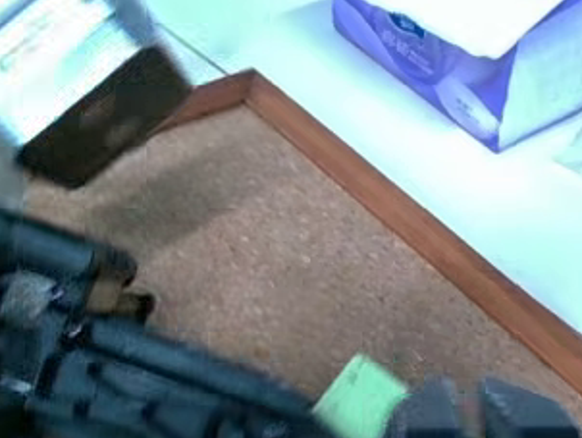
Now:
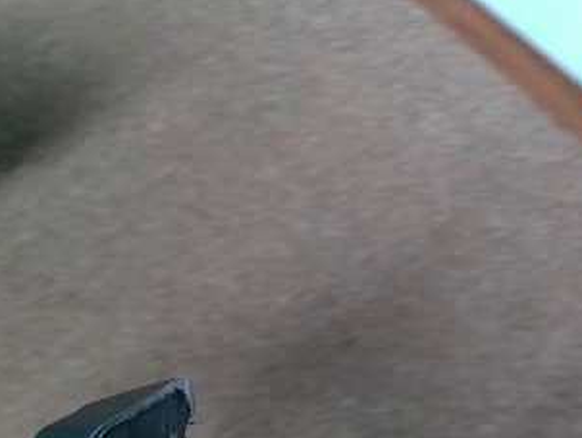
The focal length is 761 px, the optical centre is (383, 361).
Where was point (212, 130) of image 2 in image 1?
hidden
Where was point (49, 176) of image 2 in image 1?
out of view
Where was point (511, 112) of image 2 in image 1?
[493, 352]
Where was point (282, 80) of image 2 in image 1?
[271, 323]
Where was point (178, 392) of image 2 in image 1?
on the gripper
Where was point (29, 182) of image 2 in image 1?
out of view
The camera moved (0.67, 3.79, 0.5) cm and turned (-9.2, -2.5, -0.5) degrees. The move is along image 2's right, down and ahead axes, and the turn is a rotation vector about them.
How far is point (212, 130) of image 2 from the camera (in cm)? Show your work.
Match in image 1: hidden, so can't triangulate
Depth by eye ≈ 23.2 cm
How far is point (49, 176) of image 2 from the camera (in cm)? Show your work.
Match in image 1: out of view, so can't triangulate
Depth by eye ≈ 21.5 cm
